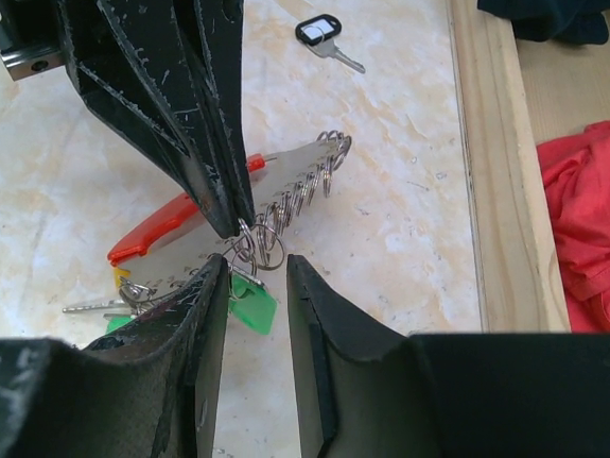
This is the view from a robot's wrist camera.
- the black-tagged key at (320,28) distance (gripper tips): 25.7 cm
